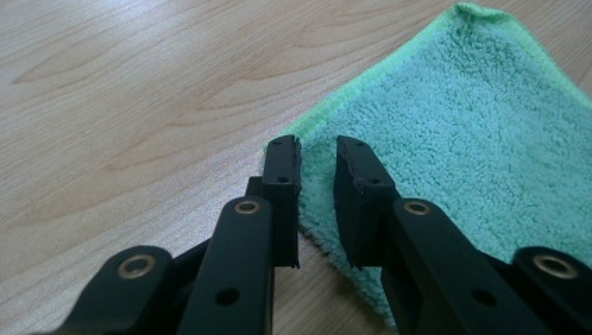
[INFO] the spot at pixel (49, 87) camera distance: 12.1 centimeters
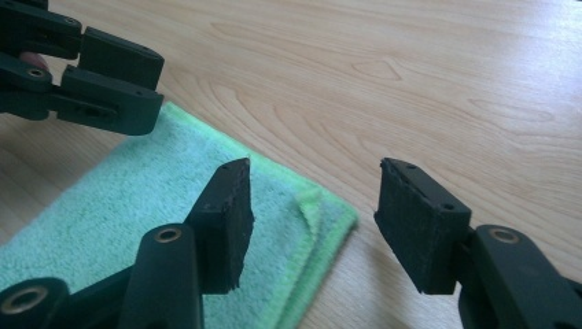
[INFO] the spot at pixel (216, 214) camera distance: 6.9 centimeters
